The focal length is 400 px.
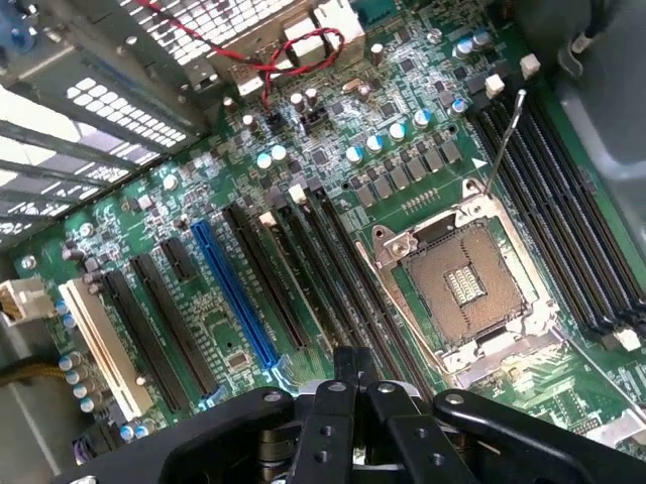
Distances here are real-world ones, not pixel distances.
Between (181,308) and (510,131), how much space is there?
208 mm

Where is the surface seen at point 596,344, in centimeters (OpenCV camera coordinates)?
(15.0, 5.4, 21.5)

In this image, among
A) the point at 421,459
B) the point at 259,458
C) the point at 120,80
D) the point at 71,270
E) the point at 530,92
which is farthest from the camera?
the point at 71,270

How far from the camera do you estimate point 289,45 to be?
0.626ft

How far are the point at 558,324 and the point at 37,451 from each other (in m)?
0.286

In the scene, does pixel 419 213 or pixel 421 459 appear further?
pixel 419 213

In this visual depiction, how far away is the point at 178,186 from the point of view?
232 millimetres

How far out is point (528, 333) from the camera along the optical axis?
21.2cm

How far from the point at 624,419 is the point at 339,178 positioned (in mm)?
172

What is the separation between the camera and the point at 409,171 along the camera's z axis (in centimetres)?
21.7

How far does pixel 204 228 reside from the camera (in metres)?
0.220

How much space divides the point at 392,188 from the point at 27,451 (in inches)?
9.24

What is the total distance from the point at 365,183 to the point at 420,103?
5.3 cm

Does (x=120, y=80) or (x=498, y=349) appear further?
(x=498, y=349)

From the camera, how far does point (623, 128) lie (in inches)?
7.34

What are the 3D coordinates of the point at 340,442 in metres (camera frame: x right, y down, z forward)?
(0.004, 0.040, 0.081)

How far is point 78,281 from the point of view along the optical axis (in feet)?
0.733

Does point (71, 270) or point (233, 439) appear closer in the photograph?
point (233, 439)

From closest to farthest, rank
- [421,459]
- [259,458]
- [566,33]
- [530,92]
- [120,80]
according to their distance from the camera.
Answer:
[421,459] < [259,458] < [120,80] < [566,33] < [530,92]

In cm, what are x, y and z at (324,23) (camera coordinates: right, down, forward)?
(0.1, -10.9, 19.3)

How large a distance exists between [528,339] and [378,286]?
8.4 centimetres

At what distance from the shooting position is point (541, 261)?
21.8 cm

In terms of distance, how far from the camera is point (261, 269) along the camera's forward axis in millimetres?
219
